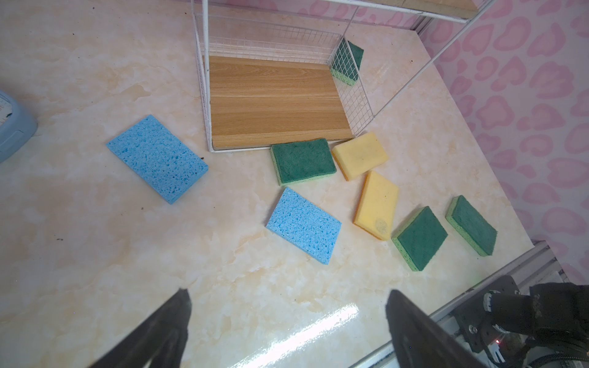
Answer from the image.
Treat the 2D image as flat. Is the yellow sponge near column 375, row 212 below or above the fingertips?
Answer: Above
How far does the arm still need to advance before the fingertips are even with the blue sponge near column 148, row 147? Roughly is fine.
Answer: 24 centimetres
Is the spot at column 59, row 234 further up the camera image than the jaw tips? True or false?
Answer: True
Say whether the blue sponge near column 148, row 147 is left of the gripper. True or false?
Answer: True
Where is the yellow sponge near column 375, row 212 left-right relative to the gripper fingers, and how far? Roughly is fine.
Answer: 17 centimetres to the right
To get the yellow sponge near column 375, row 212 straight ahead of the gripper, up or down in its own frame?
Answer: Down
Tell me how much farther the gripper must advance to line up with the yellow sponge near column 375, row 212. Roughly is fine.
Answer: 27 centimetres
